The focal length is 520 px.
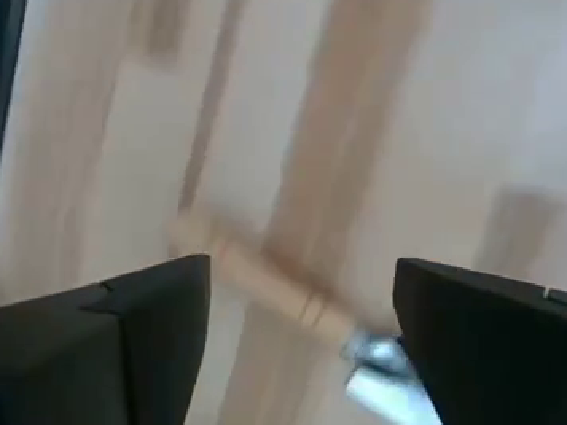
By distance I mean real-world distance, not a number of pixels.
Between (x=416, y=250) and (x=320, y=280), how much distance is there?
43mm

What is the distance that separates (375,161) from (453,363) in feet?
0.462

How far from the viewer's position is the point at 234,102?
223 millimetres

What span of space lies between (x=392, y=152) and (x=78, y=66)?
147mm

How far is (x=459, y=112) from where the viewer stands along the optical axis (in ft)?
0.687

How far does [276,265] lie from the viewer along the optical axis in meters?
0.236

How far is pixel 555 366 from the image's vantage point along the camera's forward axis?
6.5 centimetres

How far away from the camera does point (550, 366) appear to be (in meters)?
0.066

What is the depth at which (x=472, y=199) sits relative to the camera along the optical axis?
0.216 meters

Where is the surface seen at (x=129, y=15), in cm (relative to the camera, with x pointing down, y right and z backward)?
(-8.8, -6.9, -22.3)

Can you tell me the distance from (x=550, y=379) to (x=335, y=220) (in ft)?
0.535

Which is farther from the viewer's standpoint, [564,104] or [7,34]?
[7,34]

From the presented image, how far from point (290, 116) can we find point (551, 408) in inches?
6.75

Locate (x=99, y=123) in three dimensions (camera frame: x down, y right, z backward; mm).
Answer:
(-42, -86, -235)

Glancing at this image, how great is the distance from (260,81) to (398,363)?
136 millimetres

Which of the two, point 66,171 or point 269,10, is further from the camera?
point 66,171

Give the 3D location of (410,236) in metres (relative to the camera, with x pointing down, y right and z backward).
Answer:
(0.010, 0.053, -0.223)

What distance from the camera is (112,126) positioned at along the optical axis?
235mm

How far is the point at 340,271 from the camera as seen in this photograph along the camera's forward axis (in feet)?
0.758

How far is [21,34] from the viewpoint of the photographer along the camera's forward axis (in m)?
0.233
